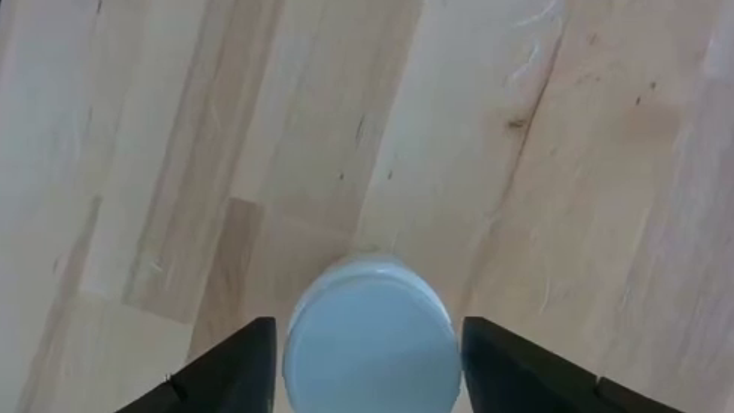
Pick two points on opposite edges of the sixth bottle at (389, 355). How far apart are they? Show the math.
Real span ~ 3.5 cm
Edge pixels: (284, 355), (460, 355)
Span in the image = 460 - 284 = 176 px
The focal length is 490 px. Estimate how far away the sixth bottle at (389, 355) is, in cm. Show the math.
Distance = focal length * real span / span in the image = 490 * 3.5 / 176 = 9.7 cm
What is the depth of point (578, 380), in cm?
7.4
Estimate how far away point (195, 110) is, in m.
0.17
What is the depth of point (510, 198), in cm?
16.1
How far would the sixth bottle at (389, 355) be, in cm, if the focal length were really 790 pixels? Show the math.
Distance = focal length * real span / span in the image = 790 * 3.5 / 176 = 15.7 cm
